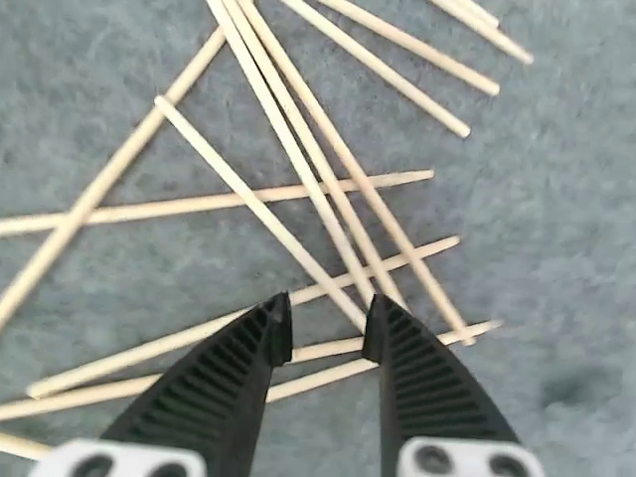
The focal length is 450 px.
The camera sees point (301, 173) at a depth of 202 millimetres.
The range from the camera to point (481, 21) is 240 millimetres.
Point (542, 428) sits 244 millimetres from the camera.
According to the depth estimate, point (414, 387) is 94 millimetres from the camera.
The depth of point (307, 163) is 207 millimetres.
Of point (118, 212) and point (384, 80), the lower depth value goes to point (118, 212).
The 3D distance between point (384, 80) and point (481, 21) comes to 68 millimetres.
